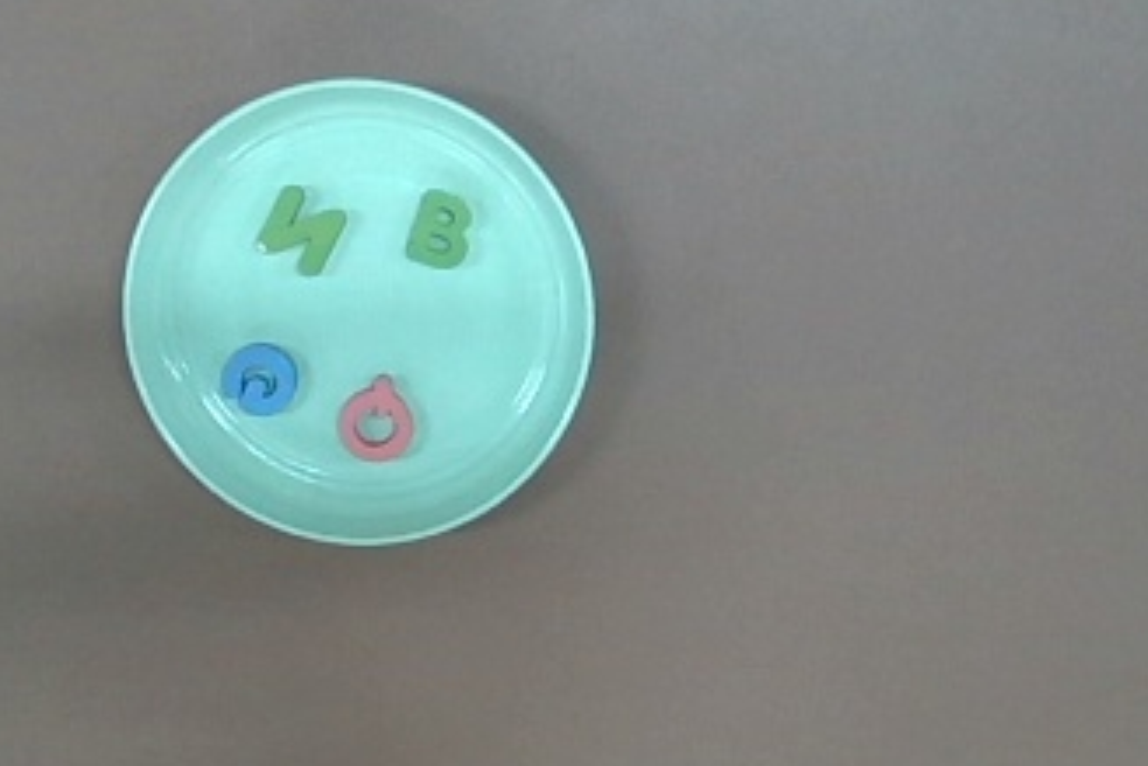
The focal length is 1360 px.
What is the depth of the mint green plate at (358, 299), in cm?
57.1
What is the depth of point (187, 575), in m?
0.620
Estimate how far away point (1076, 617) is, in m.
0.610
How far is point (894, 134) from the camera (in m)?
0.573
